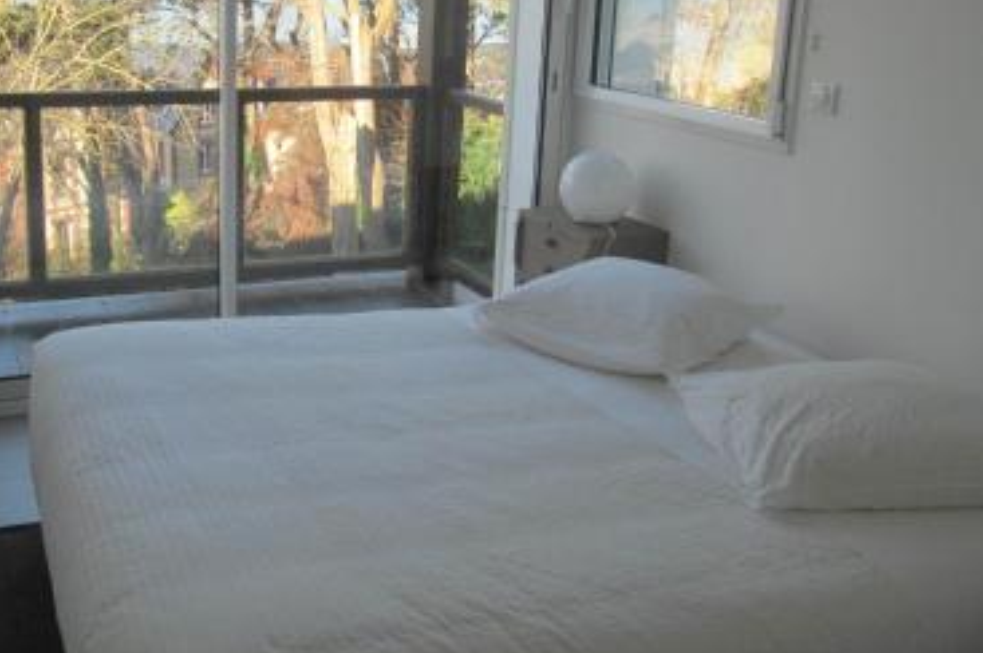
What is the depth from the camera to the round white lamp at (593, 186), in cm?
378.7
